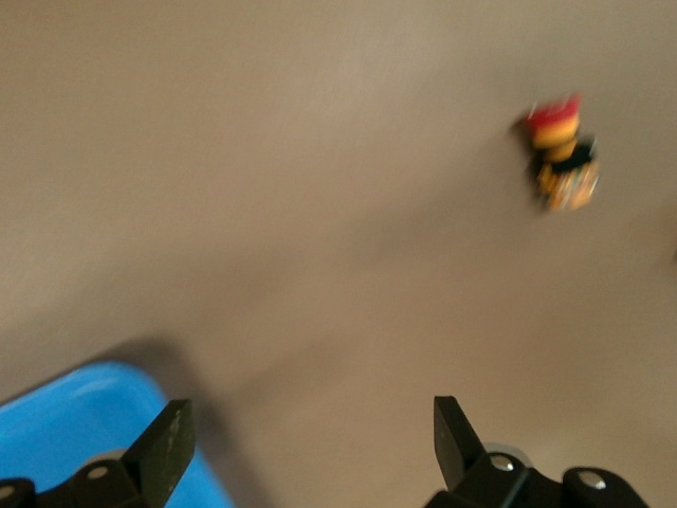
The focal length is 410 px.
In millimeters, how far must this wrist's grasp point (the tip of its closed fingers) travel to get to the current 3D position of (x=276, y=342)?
155

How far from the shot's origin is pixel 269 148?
0.951ft

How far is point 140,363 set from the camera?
297mm

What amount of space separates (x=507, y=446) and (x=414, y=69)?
0.334m

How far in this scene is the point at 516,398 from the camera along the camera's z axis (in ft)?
1.199

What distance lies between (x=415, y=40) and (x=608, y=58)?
0.166 m

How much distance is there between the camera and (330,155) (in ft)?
0.980

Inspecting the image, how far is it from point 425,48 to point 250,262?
0.669 feet

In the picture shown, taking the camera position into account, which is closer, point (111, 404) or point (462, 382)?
point (111, 404)

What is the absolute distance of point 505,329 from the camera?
351 millimetres

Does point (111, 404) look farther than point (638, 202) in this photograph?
No

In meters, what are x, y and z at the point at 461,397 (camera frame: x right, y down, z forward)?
(0.105, 0.123, 0.354)

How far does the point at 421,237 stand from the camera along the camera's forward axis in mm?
323

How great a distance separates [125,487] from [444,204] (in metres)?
0.278

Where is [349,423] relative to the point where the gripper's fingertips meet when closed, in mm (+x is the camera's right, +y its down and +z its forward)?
(18, 79, 174)

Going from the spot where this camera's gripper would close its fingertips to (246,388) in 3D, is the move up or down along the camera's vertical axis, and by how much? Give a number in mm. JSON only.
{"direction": "down", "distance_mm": 43}

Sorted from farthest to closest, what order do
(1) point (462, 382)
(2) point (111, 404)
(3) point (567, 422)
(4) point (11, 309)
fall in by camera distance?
1. (3) point (567, 422)
2. (1) point (462, 382)
3. (2) point (111, 404)
4. (4) point (11, 309)

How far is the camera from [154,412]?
0.272m

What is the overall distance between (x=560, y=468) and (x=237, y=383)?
1.041ft

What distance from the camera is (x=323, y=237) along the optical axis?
0.308 metres

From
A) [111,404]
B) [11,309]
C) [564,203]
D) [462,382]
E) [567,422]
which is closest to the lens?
[11,309]

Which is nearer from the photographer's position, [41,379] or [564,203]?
[41,379]

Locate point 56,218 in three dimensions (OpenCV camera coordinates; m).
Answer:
(-0.190, -0.025, 0.271)

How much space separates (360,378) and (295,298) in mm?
86

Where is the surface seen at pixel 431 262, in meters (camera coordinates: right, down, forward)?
(0.072, 0.006, 0.328)

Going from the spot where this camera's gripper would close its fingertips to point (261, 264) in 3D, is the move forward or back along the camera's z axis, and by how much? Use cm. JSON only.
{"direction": "forward", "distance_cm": 13.8}

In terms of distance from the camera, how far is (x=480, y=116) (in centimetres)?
31.6
